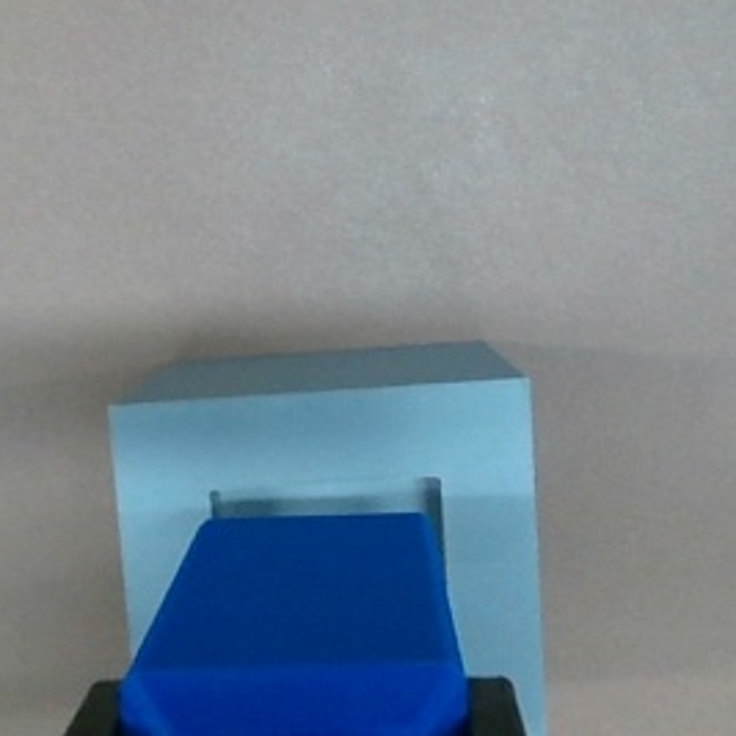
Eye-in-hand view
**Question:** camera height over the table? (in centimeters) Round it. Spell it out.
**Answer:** Thirty centimetres.

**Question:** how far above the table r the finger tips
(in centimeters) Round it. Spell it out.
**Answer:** Fifteen centimetres.

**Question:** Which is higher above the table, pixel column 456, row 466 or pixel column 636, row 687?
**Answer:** Pixel column 456, row 466.

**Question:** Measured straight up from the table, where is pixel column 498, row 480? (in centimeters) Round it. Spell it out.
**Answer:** Eight centimetres.

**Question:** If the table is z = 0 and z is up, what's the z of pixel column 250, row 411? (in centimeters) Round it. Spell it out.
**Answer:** Eight centimetres.

